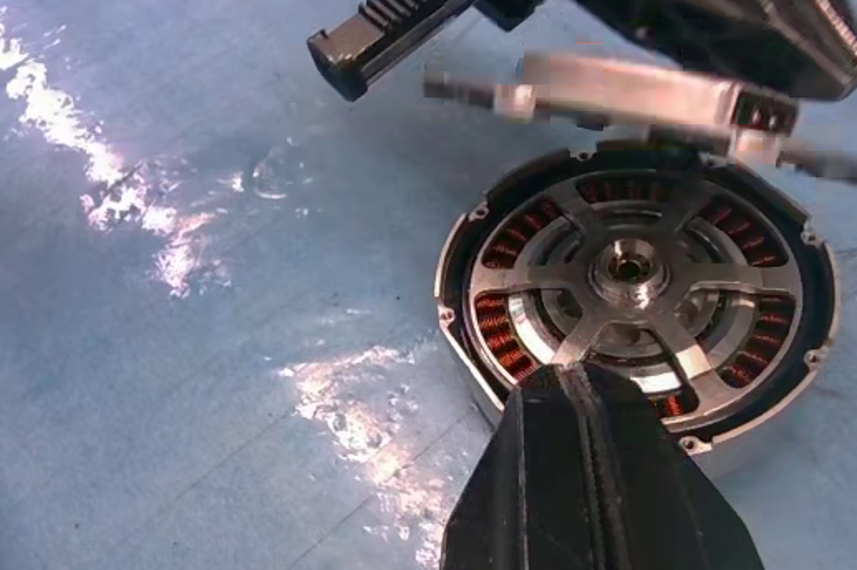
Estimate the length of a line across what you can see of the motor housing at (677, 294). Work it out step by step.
Real size: about 9.6 cm
Opposite edges: (441, 253), (836, 323)
Size in pixels = sqrt((836 - 441)^2 + (323 - 253)^2) = 401 px
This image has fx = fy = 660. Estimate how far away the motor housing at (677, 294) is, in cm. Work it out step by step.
Depth = focal length * real size / size in pixels = 660 * 9.6 / 401 = 15.8 cm
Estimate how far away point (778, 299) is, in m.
0.156
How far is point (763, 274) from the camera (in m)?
0.159
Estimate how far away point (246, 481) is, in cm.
17.3
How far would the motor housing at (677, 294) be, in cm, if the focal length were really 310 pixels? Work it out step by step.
Depth = focal length * real size / size in pixels = 310 * 9.6 / 401 = 7.4 cm
